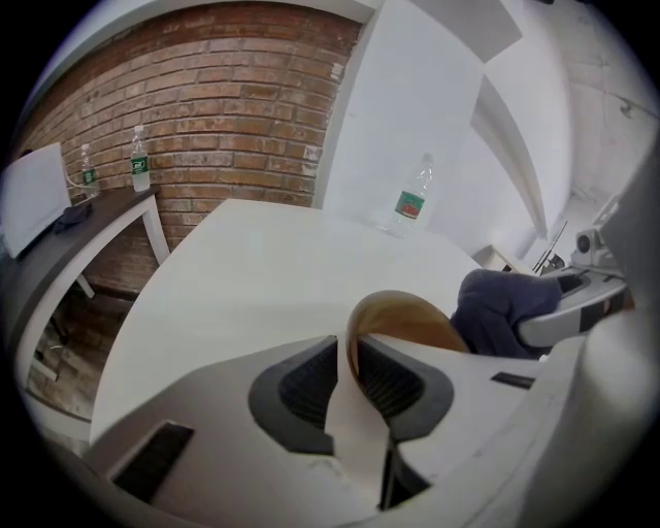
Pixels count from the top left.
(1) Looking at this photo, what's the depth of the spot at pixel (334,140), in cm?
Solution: 34.5
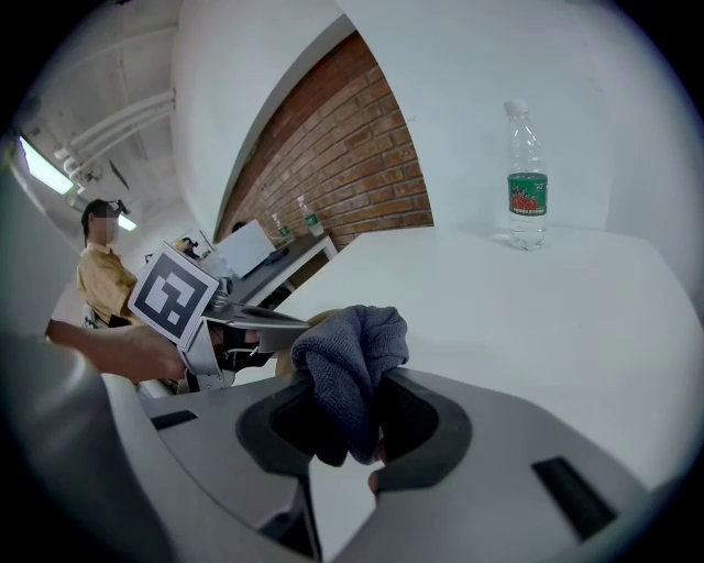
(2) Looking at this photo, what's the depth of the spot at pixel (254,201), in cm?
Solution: 117.0
